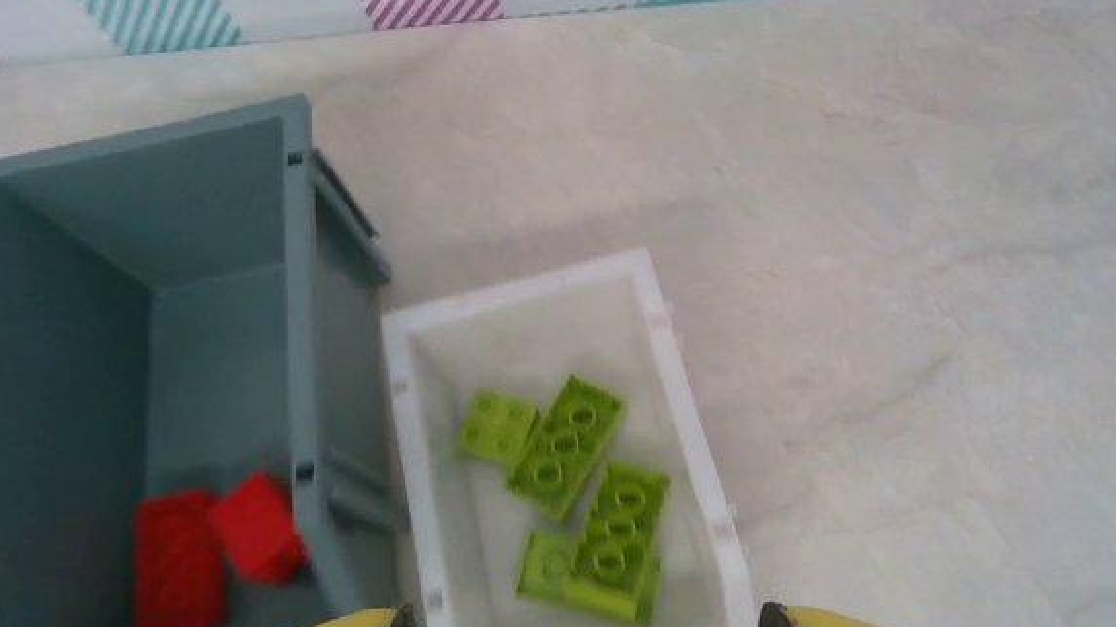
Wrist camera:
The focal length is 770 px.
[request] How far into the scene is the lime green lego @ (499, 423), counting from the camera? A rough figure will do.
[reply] 0.37 metres
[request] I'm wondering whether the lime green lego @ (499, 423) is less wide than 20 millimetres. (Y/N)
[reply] N
